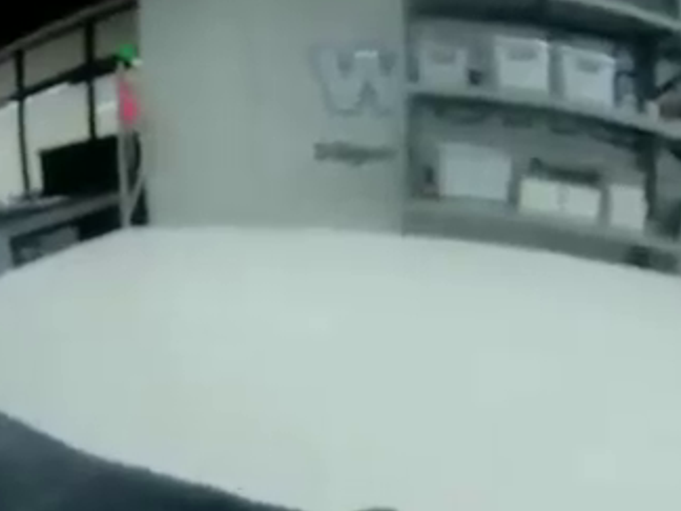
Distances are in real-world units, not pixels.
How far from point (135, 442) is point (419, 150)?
7.215 feet

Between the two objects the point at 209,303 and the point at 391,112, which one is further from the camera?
the point at 391,112

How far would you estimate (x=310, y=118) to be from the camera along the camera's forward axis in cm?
258.4

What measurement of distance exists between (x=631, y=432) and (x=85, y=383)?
49.0 cm

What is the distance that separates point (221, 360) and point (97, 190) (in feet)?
9.526

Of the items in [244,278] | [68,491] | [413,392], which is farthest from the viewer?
[244,278]

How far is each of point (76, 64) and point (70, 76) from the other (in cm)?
13.4

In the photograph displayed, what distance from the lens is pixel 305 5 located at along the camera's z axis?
2.426 metres

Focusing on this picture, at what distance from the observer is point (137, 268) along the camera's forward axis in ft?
2.484

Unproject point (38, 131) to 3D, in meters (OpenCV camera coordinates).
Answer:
(-2.768, -1.343, 3.450)

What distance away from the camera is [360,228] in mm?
2682

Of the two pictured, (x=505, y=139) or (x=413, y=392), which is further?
(x=505, y=139)

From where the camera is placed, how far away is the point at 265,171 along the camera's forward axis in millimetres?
2693

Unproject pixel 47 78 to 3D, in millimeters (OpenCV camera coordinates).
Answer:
(-2620, -1839, 3329)

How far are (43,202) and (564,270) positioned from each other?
2.715 metres

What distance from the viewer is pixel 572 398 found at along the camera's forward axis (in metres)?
0.350

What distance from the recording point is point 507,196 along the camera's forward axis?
2231 mm

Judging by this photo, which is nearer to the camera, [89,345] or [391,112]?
[89,345]

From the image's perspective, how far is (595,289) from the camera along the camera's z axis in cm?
68.9

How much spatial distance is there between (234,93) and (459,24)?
1417mm

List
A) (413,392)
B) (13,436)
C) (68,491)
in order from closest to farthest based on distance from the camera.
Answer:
(68,491), (13,436), (413,392)

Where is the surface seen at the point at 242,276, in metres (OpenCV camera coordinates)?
(-0.152, 0.032, 0.688)

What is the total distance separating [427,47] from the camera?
201.7 centimetres
